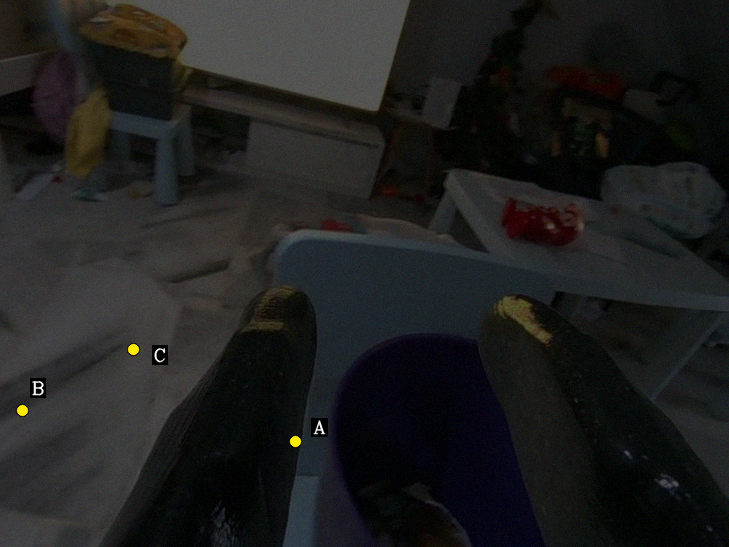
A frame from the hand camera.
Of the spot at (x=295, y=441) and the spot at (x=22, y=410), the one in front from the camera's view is the spot at (x=295, y=441).
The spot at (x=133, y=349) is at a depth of 105.6 centimeters.
